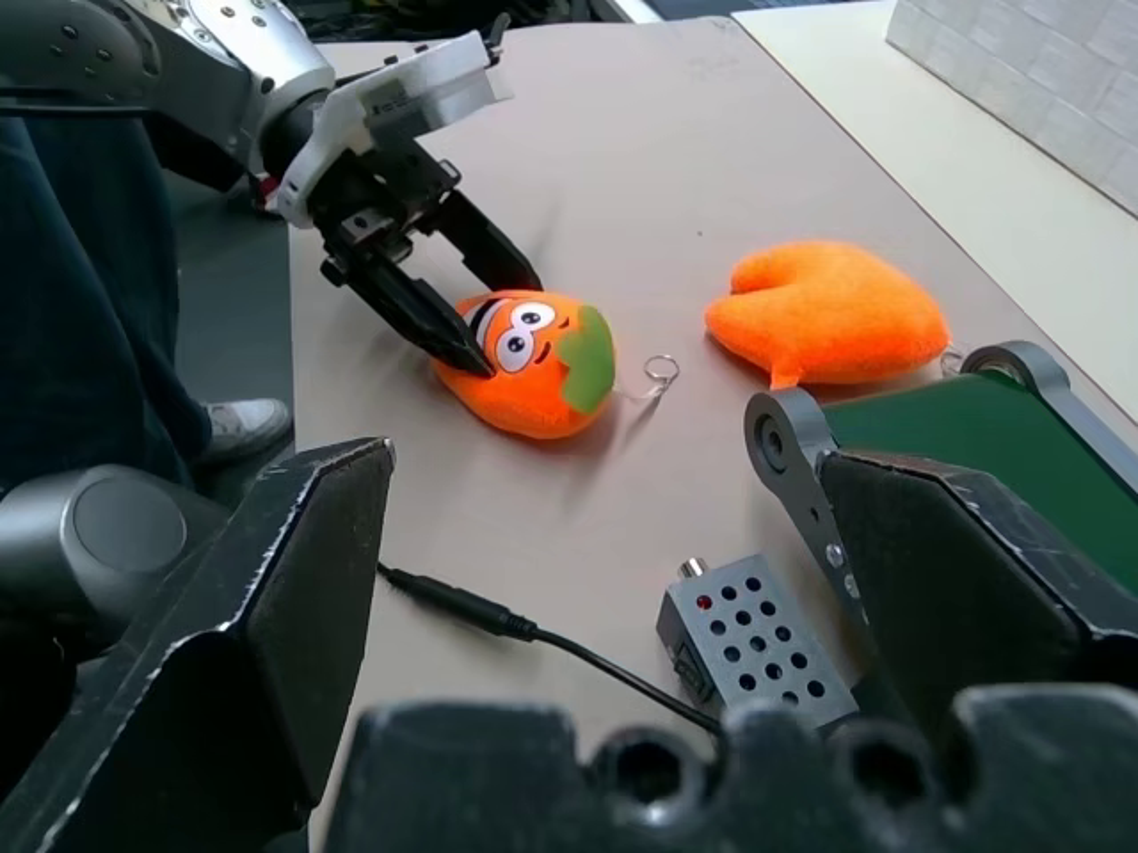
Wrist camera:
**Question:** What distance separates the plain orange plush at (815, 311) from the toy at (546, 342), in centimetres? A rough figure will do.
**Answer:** It comes to 12cm.

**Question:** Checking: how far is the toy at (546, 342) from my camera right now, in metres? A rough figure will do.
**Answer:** I'd say 0.29m.

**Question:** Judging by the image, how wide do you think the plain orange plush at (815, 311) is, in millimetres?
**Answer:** It's about 101mm across.

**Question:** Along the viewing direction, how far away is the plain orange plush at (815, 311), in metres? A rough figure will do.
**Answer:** Close to 0.31m.

